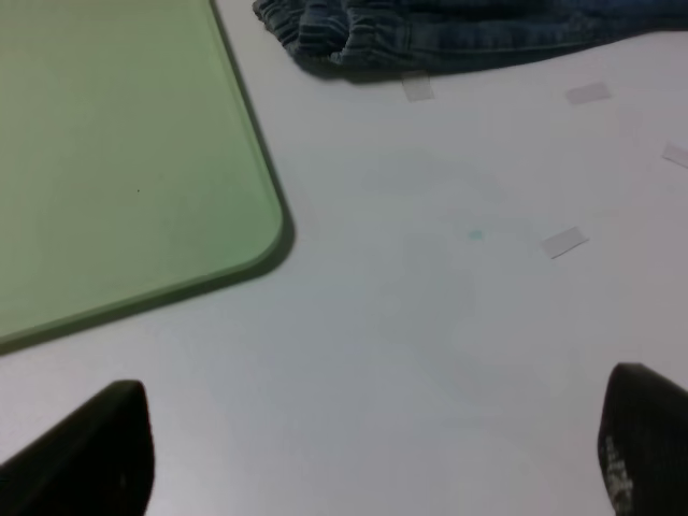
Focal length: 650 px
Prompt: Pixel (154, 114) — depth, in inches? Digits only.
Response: 18.4

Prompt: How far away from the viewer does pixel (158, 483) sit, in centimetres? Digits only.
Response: 33.9

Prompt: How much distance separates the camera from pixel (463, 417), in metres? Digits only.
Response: 0.353

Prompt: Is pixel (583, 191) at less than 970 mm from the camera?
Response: yes

